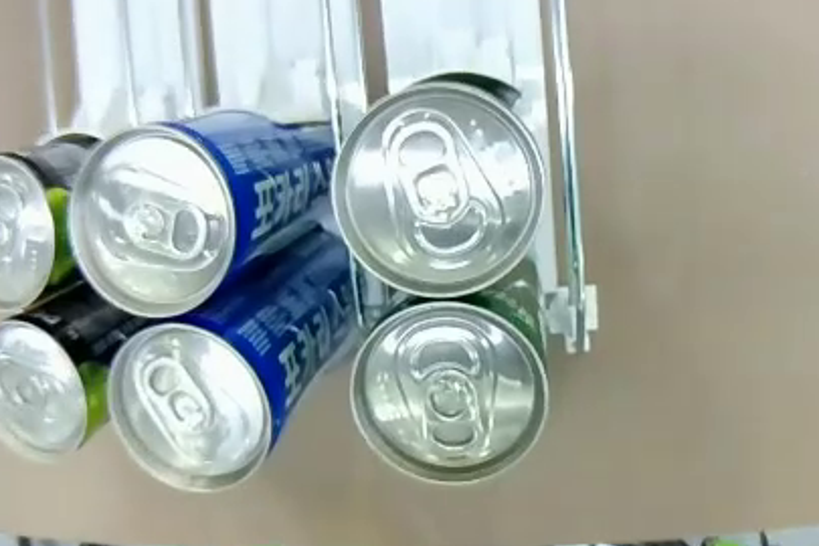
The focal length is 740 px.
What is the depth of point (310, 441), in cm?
35.4
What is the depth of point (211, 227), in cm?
17.8
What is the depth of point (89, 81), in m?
0.29
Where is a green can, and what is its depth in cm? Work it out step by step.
Pixel: (451, 371)
Endpoints: (356, 423), (545, 357)
Size in the image = sqrt((545 - 356)^2 + (423 - 357)^2) = 200 px
True size: about 5.3 cm
Distance = focal length * true size / size in the image = 740 * 5.3 / 200 = 19.6 cm
